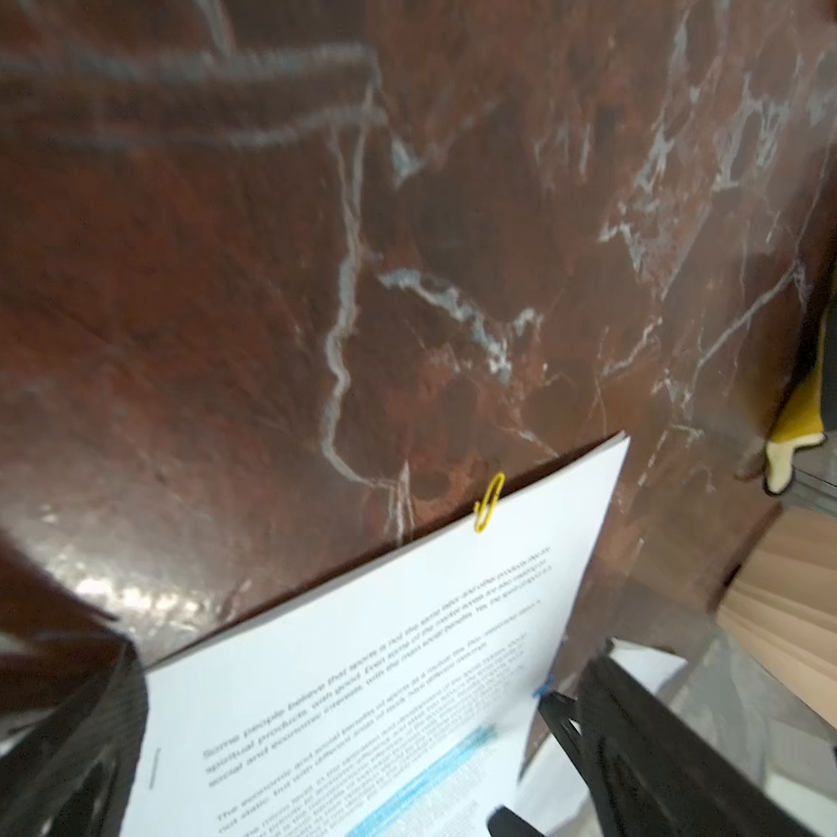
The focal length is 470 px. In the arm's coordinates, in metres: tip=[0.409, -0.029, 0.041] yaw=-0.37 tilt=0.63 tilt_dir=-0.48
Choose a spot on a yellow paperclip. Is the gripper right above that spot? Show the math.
Yellow paperclip: at (487, 503)
Where the gripper would land: (290, 586)
Error right in the image ≈ 0.070 m
Error up in the image ≈ -0.008 m (measured in the arm's xy plane; from this camera angle, the point appears above the landing spot)
Image right, in the arm's axes = (cos(yaw), sin(yaw)) = (cos(-0.37), sin(-0.37)) = (0.932, -0.362)
Image up, in the arm's axes = (-sin(yaw), cos(yaw)) = (0.362, 0.932)
Move = error right × image right + error up × image up = 0.070 × (0.932, -0.362) + (-0.008) × (0.362, 0.932) = (0.062, -0.033) m
Goal = tip + move = (0.409, -0.029) + (0.062, -0.033) = (0.471, -0.062) m
Distance to move = √(0.062² + (-0.033)²) = 0.070 m
Lined up (within 0.02 m)? 0.070 ≥ 0.02, so no
